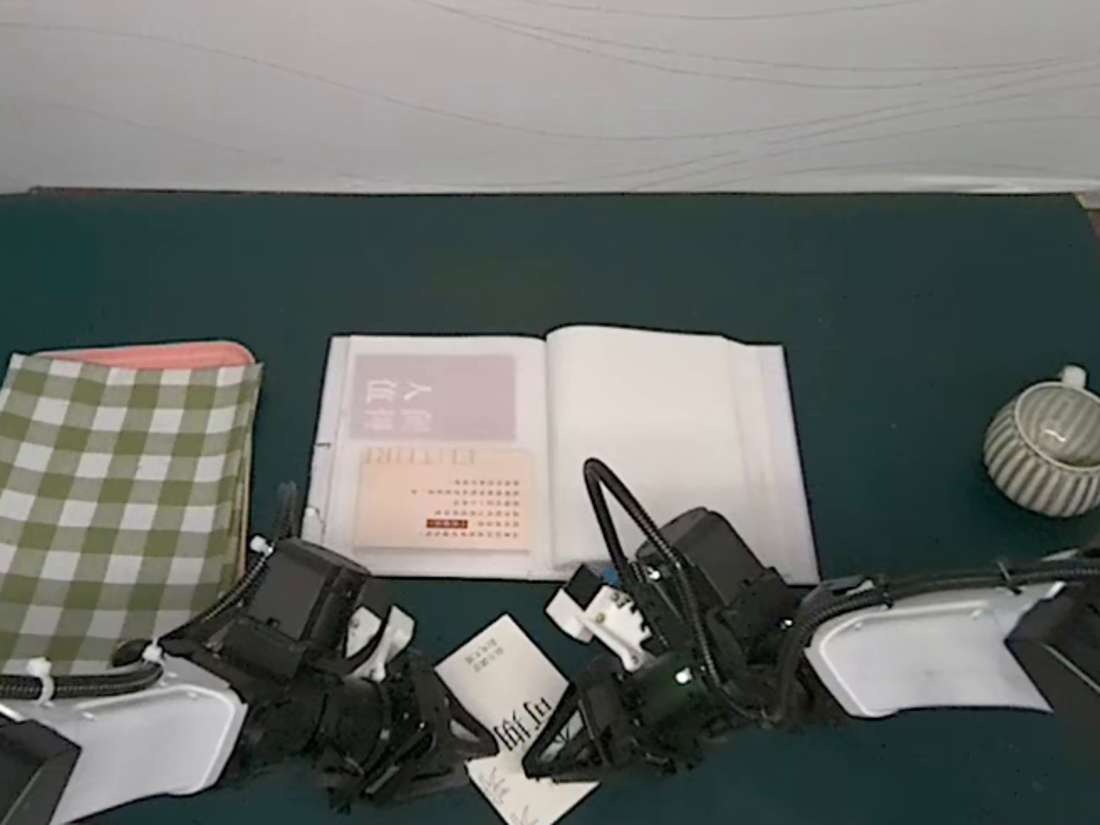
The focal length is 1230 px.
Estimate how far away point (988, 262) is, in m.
1.208
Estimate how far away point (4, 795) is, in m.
0.461
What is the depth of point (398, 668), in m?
0.815
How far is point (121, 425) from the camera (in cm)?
106.1
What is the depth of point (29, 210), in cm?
125.3
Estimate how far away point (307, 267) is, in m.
1.189
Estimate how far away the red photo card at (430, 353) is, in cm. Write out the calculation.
True size ≈ 14.6 cm
Edge pixels: (349, 354), (512, 352)
Apparent size = √((512 − 349)² + (354 − 352)²) = 163 px
Distance = focal length × true size ÷ apparent size = 1230 × 14.6 ÷ 163 = 110.2 cm
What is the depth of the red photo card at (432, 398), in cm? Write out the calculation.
True size ≈ 14.5 cm
Edge pixels: (349, 398), (515, 398)
Apparent size = 515 − 349 = 166 px
Distance = focal length × true size ÷ apparent size = 1230 × 14.5 ÷ 166 = 107.4 cm
